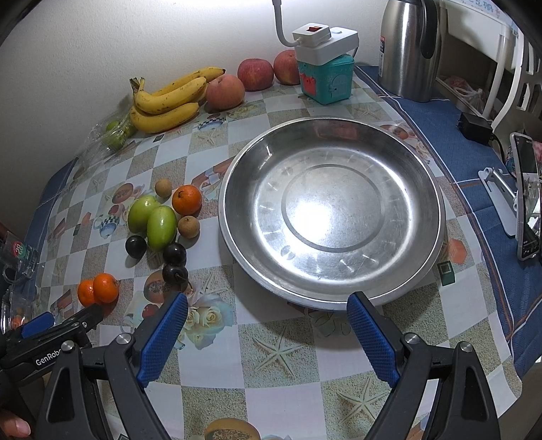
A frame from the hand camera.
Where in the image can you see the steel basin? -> (331,214)
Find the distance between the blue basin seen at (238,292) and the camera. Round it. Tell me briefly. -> I don't see any blue basin in this image.
